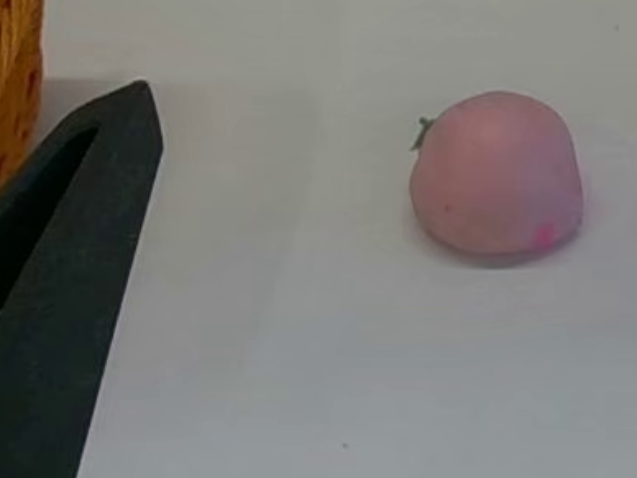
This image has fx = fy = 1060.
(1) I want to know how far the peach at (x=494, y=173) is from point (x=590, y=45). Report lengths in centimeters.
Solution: The distance is about 14.7 centimeters.
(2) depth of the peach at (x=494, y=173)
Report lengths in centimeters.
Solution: Its depth is about 33.3 centimeters.
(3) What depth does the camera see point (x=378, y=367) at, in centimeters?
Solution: Around 33.3 centimeters.
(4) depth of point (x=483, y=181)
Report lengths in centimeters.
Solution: 33.5 centimeters or so.
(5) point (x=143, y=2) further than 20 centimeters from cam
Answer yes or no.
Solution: yes
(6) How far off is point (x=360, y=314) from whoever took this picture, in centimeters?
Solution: I'd estimate 35.0 centimeters.
